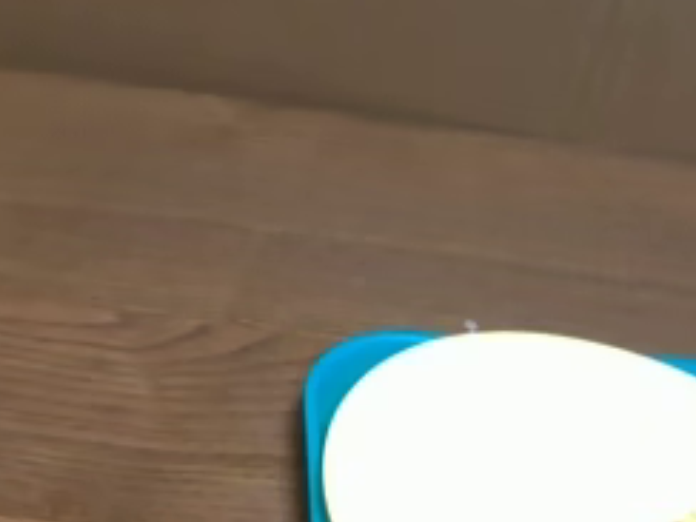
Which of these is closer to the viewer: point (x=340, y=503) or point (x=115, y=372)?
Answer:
point (x=340, y=503)
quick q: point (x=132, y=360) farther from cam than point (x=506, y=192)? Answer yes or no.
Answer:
no
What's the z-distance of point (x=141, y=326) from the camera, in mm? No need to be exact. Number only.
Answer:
391
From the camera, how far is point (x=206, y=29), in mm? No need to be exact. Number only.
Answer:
598
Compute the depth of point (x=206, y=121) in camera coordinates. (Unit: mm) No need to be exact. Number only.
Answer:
575
